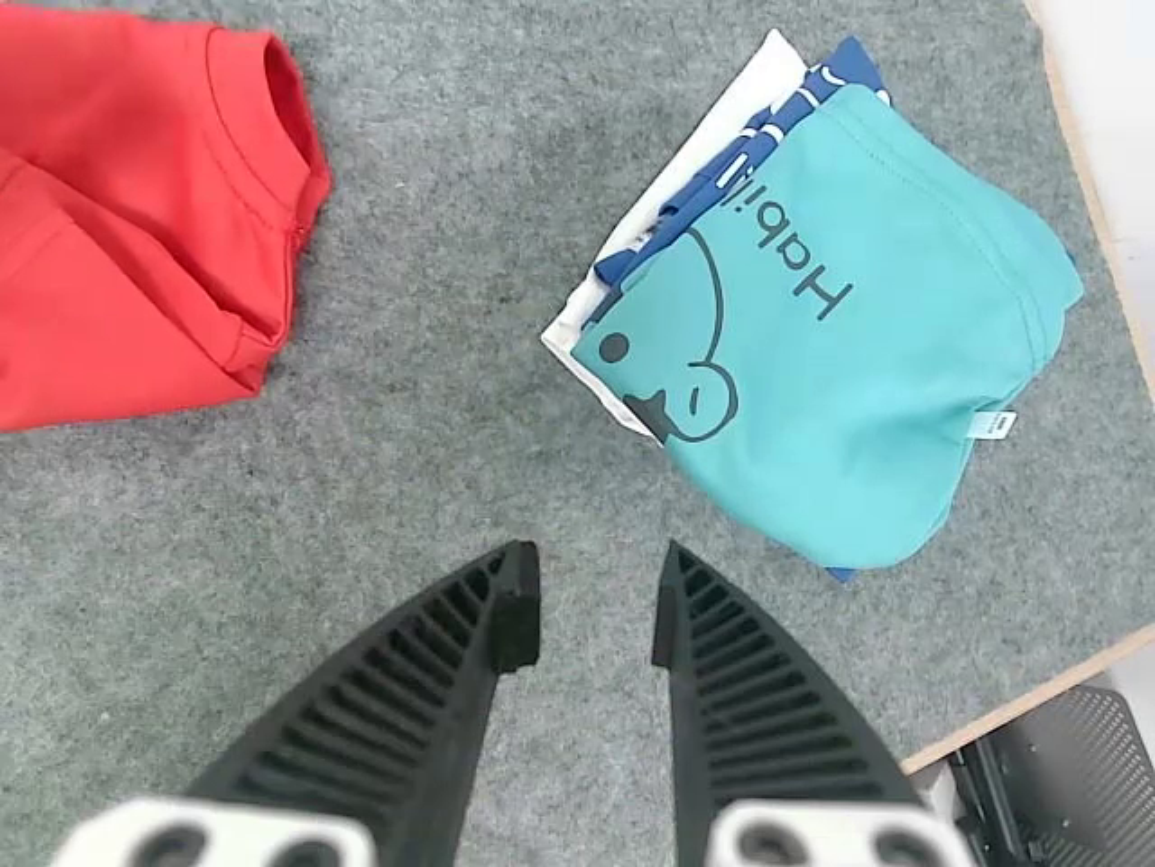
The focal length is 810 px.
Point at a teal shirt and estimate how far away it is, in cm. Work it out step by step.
Pixel: (813, 347)
Edge pixels: (711, 495), (964, 172)
Size in pixels = sqrt((964 - 711)^2 + (495 - 172)^2) = 410 px
Real size ≈ 16.0 cm
Distance from the camera = focal length * real size / size in pixels = 810 * 16.0 / 410 = 31.6 cm
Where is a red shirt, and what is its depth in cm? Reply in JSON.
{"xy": [166, 172], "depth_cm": 25.8}
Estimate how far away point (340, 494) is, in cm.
29.0
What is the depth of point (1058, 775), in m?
0.946
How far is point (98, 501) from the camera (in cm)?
26.6
